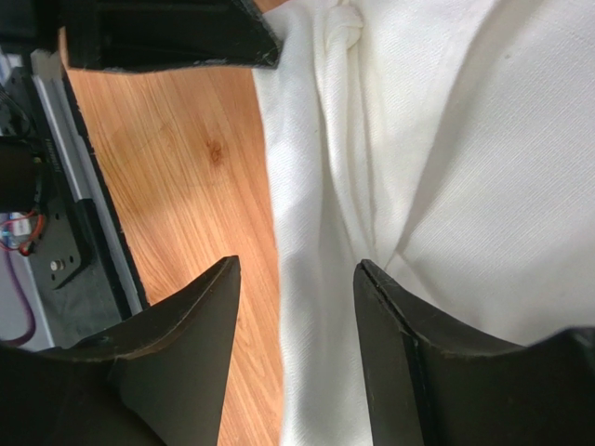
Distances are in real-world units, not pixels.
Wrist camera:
[INFO] dist the spot at (468, 298) to the spot at (314, 112): 104 mm
[INFO] the spot at (314, 112) distance from viewpoint: 184 mm
[INFO] nearer to lens (the spot at (392, 289) / the spot at (21, 338)): the spot at (392, 289)
[INFO] the spot at (468, 298) depth: 163 mm
[INFO] the spot at (344, 218) camera distance: 185 mm
[INFO] the spot at (483, 262) or the spot at (49, 49) in front: the spot at (49, 49)
[INFO] true distance the spot at (483, 262) to the spot at (21, 338): 445 mm
[INFO] Distance (the spot at (344, 218), the spot at (392, 289)): 81 mm
